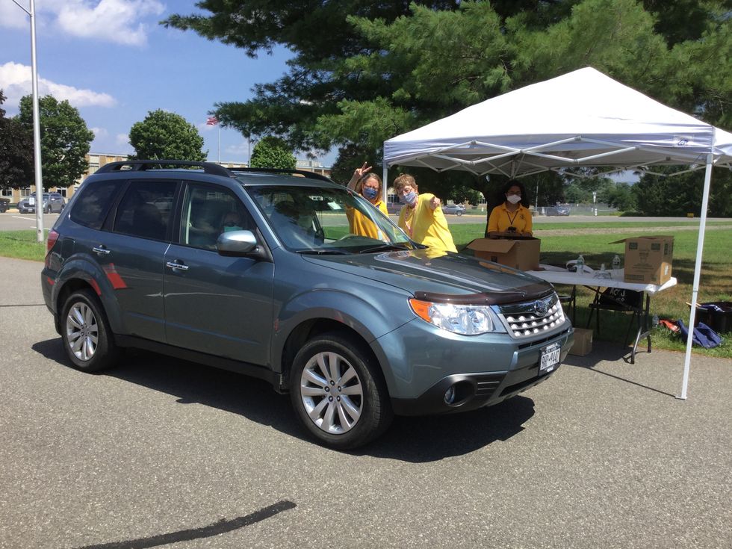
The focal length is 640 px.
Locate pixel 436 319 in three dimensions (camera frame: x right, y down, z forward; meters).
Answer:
(0.42, 0.27, 3.85)

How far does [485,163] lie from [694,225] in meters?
38.6

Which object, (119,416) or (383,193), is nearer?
(119,416)

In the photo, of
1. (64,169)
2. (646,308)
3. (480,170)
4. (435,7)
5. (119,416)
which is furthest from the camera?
(64,169)

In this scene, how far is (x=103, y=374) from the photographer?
5801mm

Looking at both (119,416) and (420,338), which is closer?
(420,338)

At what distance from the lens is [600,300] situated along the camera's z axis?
7668 millimetres

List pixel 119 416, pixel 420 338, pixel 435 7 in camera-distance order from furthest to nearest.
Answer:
pixel 435 7
pixel 119 416
pixel 420 338

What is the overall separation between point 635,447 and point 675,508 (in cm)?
88

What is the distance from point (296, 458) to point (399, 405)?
736mm

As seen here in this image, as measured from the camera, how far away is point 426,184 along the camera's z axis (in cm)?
1266

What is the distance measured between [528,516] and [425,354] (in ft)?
3.38

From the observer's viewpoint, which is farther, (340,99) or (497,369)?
(340,99)

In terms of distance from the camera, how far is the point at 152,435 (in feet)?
14.3

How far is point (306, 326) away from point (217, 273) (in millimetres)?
838

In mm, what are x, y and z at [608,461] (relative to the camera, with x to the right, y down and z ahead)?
(1529, 1182, 4059)

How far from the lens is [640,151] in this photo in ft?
23.5

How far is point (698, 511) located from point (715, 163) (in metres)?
4.16

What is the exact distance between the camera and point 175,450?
13.4 ft

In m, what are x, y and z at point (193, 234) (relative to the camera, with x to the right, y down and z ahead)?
(-1.34, -0.31, 4.99)

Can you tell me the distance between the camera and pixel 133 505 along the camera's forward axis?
336 centimetres

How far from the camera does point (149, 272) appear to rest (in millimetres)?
5109

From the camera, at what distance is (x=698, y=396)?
5477 mm
